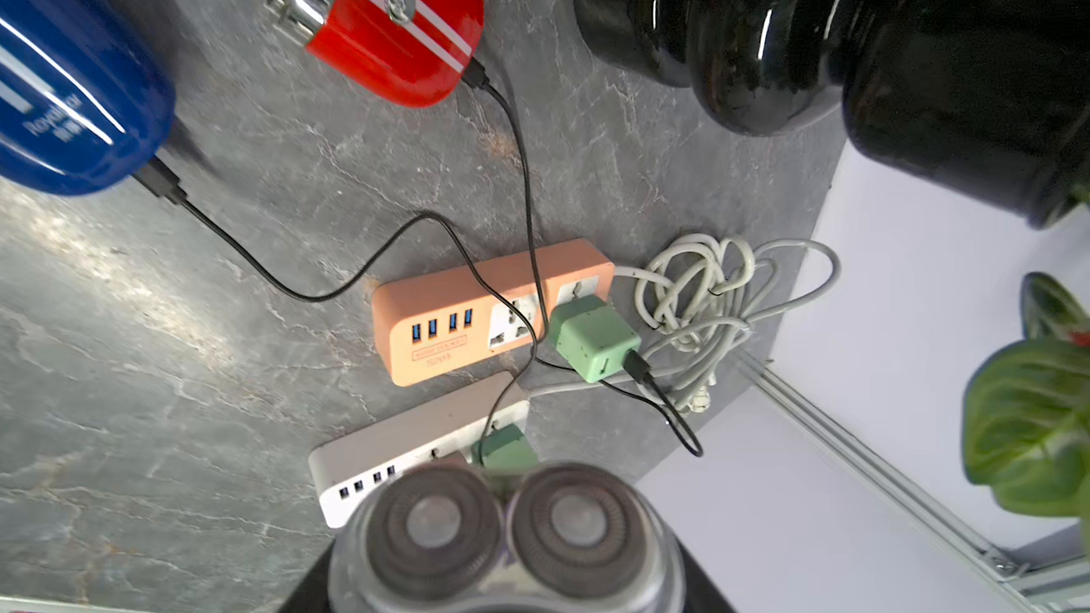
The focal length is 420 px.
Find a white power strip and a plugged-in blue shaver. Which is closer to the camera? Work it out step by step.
White power strip: pixel (355, 463), depth ≈ 27.7 cm
Plugged-in blue shaver: pixel (19, 70), depth ≈ 10.5 cm
Comparison: 10.5 < 27.7
Answer: plugged-in blue shaver
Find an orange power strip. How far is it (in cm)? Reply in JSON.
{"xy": [443, 324], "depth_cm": 23.4}
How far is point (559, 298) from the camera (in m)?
0.28
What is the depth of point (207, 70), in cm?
15.0
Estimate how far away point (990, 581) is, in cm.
59.7
